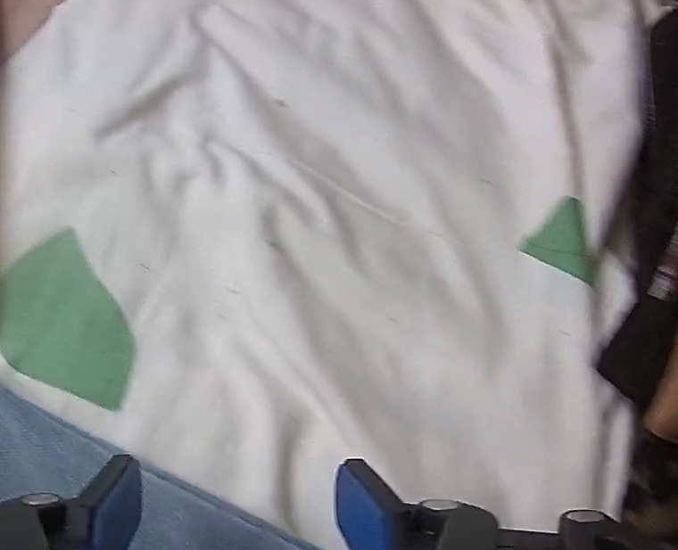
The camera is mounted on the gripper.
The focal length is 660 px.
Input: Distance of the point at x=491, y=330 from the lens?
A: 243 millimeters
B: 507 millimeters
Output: A
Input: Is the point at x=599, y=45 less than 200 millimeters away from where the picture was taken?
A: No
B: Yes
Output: A
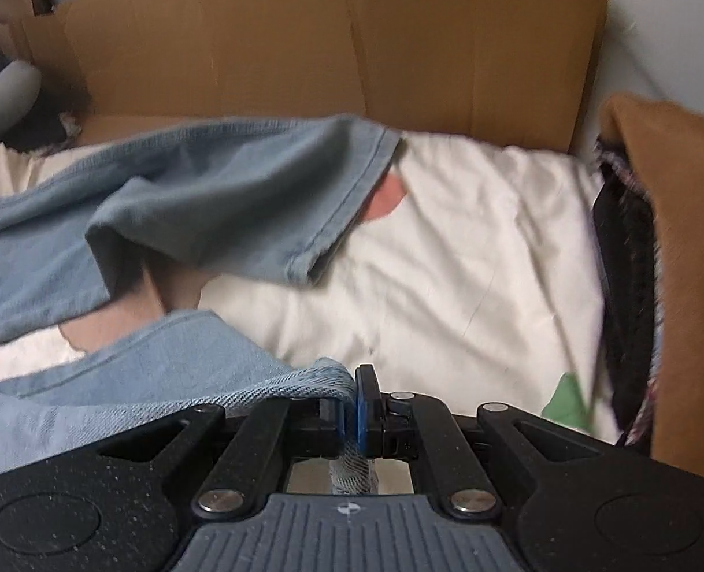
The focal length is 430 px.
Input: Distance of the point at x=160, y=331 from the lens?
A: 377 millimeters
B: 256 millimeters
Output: B
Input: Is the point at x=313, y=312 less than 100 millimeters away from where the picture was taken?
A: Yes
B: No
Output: B
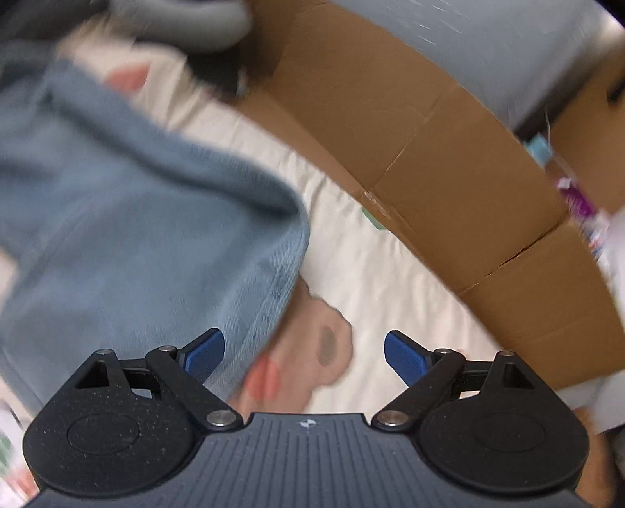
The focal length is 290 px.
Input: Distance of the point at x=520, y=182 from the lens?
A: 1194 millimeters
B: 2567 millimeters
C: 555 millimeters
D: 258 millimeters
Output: D
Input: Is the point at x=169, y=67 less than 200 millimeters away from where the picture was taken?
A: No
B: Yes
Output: A
